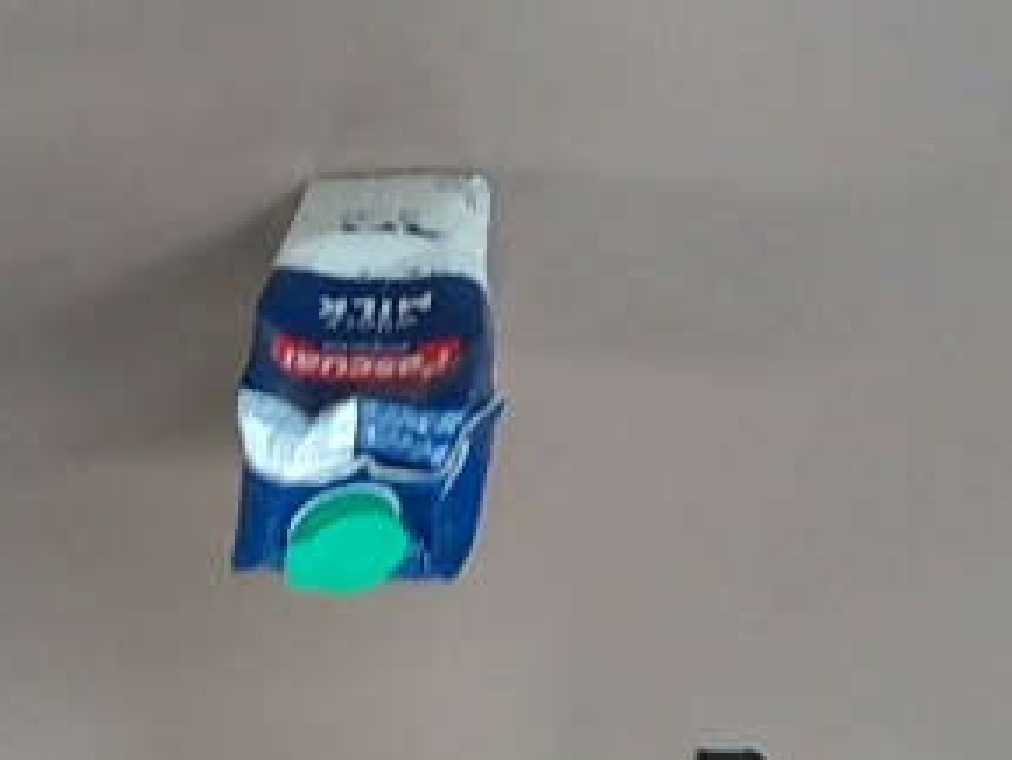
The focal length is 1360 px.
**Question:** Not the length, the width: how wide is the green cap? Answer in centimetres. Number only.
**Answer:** 3.3

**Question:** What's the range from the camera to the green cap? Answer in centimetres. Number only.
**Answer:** 37.9

